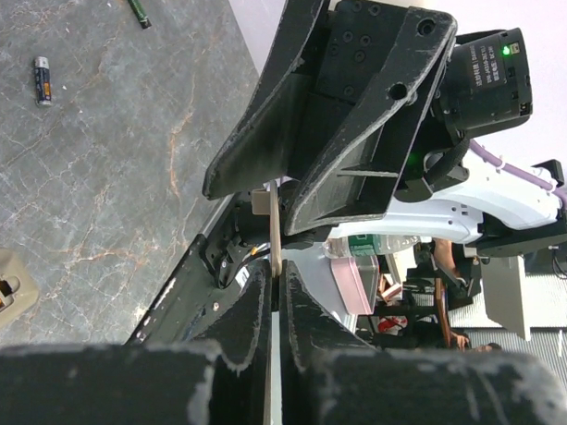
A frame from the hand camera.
Of point (70, 273) and point (101, 57), the one sitting further away is point (101, 57).
From the lens, point (376, 48) is about 19.6 cm away.
The z-distance from the camera to point (47, 200) is 33.1 cm.
Of point (451, 110) and point (504, 27), the one with the larger depth is point (504, 27).
The distance from the camera to point (139, 231) is 41.7 cm.
